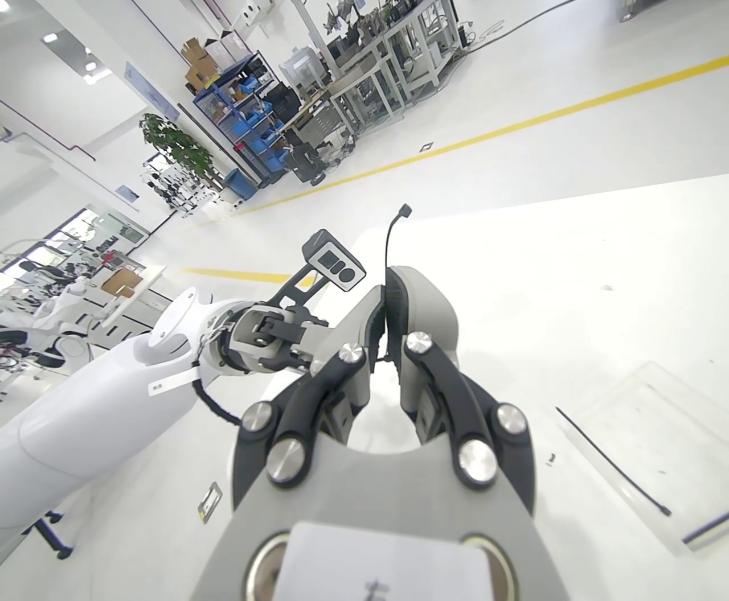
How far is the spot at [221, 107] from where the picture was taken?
I'd say 398.0 centimeters.
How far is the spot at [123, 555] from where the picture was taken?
I'd say 138.1 centimeters.
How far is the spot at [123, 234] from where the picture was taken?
I'd say 513.7 centimeters.
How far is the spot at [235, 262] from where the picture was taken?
I'd say 324.0 centimeters.
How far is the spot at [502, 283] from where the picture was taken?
I'd say 39.1 centimeters.
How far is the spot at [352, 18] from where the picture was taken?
I'd say 350.8 centimeters.
